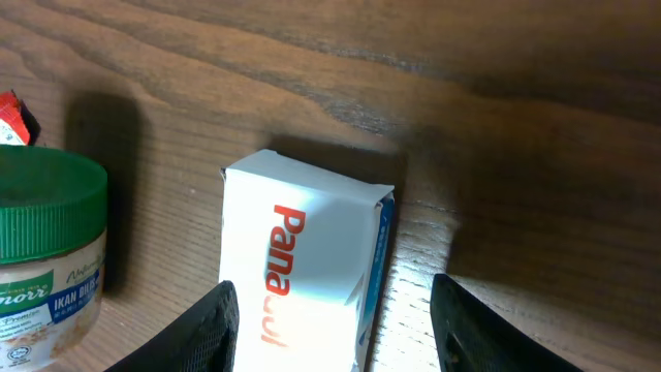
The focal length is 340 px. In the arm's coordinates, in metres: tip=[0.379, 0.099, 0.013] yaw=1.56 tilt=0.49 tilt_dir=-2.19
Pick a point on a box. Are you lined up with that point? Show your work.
Box: pixel (306, 216)
Going straight down, the gripper lands at: (330, 303)
Offset right in the image ≈ -0.007 m
Offset up in the image ≈ 0.025 m
Image right, in the arm's axes = (cos(yaw), sin(yaw)) = (cos(1.56), sin(1.56)) = (0.011, 1.000)
Image up, in the arm's axes = (-sin(yaw), cos(yaw)) = (-1.000, 0.011)
Move = offset right × image right + offset up × image up = -0.007 × (0.011, 1.000) + 0.025 × (-1.000, 0.011) = (-0.025, -0.007) m
Goal = tip + move = (0.379, 0.099) + (-0.025, -0.007) = (0.354, 0.092) m
Length of the move = √((-0.025)² + (-0.007)²) = 0.026 m
Lined up (within 0.02 m)? 0.026 ≥ 0.02, so no
